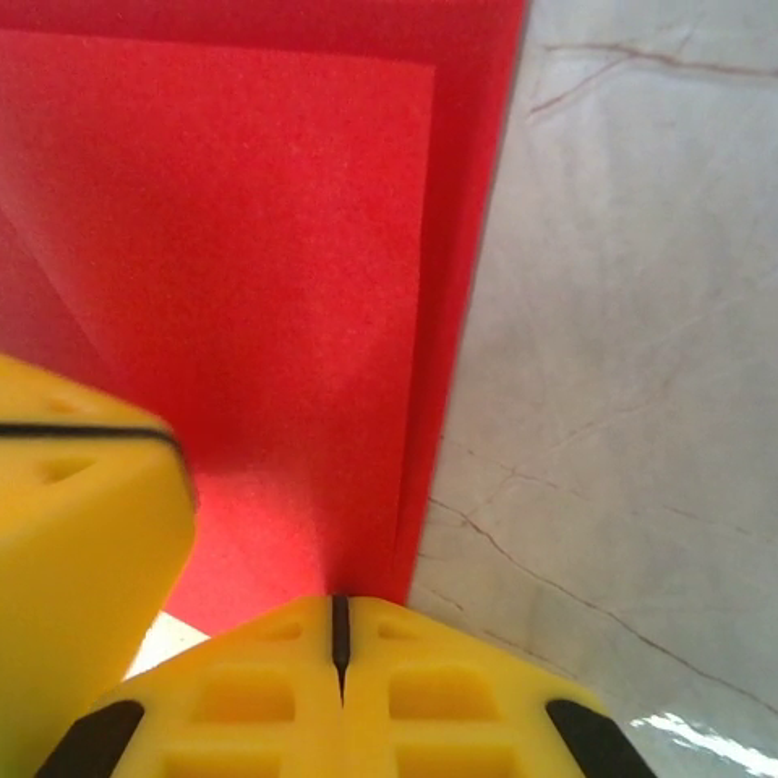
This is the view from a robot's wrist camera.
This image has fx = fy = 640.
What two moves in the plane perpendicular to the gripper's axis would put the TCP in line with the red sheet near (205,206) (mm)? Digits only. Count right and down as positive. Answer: [-17, -59]
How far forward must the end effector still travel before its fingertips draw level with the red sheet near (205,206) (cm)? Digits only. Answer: 0.9
